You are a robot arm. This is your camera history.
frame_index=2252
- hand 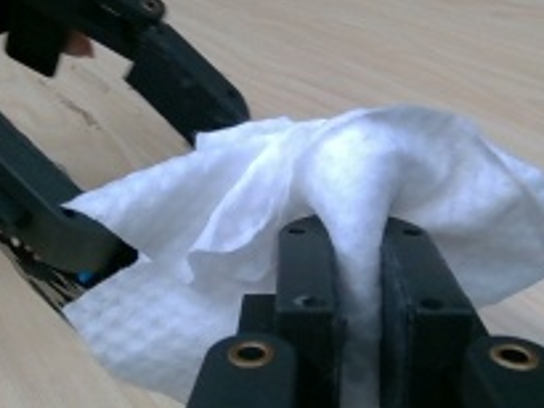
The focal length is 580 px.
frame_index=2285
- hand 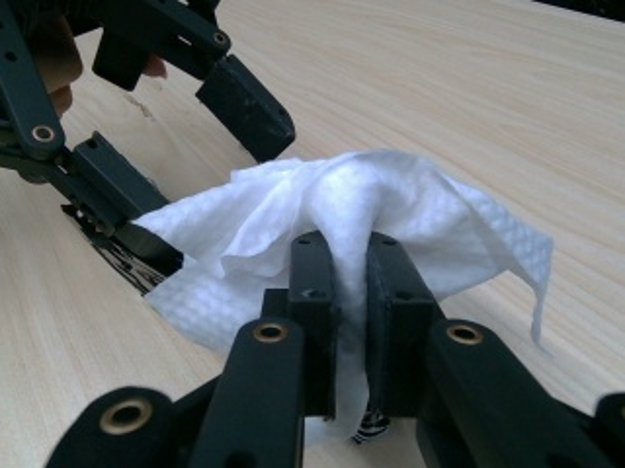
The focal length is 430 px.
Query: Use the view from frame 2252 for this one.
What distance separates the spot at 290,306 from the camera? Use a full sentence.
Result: The distance from the camera to the spot at 290,306 comes out to 7.2 centimeters.
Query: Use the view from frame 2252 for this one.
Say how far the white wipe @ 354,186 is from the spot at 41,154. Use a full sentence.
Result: Going straight from the white wipe @ 354,186 to the spot at 41,154 covers 7.6 centimeters.
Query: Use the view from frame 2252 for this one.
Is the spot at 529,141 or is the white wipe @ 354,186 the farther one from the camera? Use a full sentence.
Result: Between the spot at 529,141 and the white wipe @ 354,186, the object deeper in the scene is the spot at 529,141.
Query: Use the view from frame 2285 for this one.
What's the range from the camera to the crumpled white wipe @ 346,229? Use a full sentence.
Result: The z-distance from the camera to the crumpled white wipe @ 346,229 is 9.4 centimeters.
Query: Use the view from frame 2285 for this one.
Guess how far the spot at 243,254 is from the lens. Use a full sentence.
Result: From where the picture was taken, the spot at 243,254 is about 9.6 centimeters away.
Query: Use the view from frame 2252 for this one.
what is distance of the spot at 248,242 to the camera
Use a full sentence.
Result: The z-distance from the camera to the spot at 248,242 is 9.7 centimeters.
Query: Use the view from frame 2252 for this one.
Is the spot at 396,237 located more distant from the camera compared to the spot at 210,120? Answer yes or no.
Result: No.
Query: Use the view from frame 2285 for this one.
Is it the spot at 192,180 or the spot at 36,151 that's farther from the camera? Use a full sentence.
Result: Seen from the camera, of the spot at 192,180 and the spot at 36,151 the further one is the spot at 192,180.
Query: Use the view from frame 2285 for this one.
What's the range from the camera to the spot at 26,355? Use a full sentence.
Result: The picture puts the spot at 26,355 at a depth of 18.7 centimeters.
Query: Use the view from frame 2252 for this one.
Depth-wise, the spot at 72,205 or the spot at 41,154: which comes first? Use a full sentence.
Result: The nearer to the camera, of the spot at 72,205 and the spot at 41,154, is the spot at 72,205.
